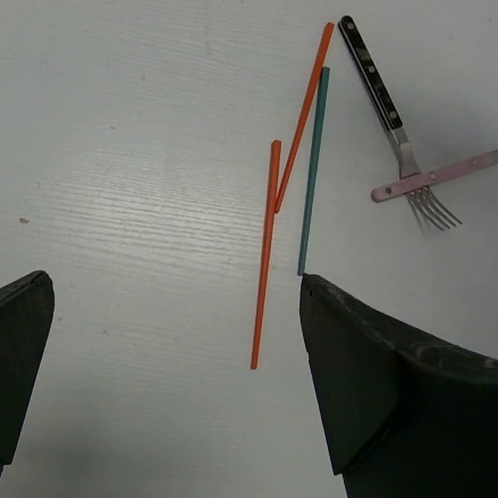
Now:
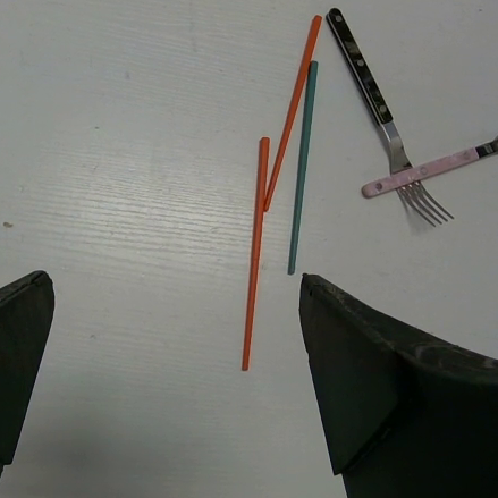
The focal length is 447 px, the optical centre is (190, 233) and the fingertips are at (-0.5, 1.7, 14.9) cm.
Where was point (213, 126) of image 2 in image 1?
[226, 128]
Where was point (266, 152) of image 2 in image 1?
[277, 155]
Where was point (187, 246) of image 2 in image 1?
[199, 246]
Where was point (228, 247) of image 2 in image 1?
[239, 247]
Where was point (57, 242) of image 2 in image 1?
[71, 238]
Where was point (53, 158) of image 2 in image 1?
[70, 156]
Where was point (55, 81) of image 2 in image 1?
[72, 81]
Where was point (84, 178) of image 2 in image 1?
[99, 177]
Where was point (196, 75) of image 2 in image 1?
[210, 78]
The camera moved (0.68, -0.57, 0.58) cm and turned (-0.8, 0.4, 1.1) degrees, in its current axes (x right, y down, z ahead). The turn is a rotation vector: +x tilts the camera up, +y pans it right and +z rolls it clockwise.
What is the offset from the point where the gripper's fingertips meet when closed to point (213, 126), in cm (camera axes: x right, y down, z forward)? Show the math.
In image 1: (226, 128)
Lens distortion: small
With the camera's turn undone = (226, 128) rotated by (0.8, -0.4, -1.1) degrees = (221, 121)
Parallax in x = 221 - 213 = 8 px, too small to triangulate
Estimated depth: about 36.8 cm
Right of the camera = (x - centre x) * depth / focal length = (213 - 190) * 36.8 / 447 = 1.9 cm
Down from the camera = (y - centre y) * depth / focal length = (126 - 233) * 36.8 / 447 = -8.8 cm
Offset = (right, down, depth) - fingertips = (1.9, -8.8, 36.8) - (-0.5, 1.7, 14.9) = (2.4, -10.5, 21.9) cm
Between the fingers? no
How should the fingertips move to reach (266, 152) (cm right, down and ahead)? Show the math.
In image 1: (277, 155)
Lens distortion: small
With the camera's turn undone = (277, 155) rotated by (0.8, -0.4, -1.1) degrees = (272, 147)
Parallax in x = 272 - 266 = 6 px, too small to triangulate
Estimated depth: about 36.8 cm
Right of the camera = (x - centre x) * depth / focal length = (266 - 190) * 36.8 / 447 = 6.3 cm
Down from the camera = (y - centre y) * depth / focal length = (152 - 233) * 36.8 / 447 = -6.7 cm
Offset = (right, down, depth) - fingertips = (6.3, -6.7, 36.8) - (-0.5, 1.7, 14.9) = (6.8, -8.4, 21.9) cm
Between the fingers? no
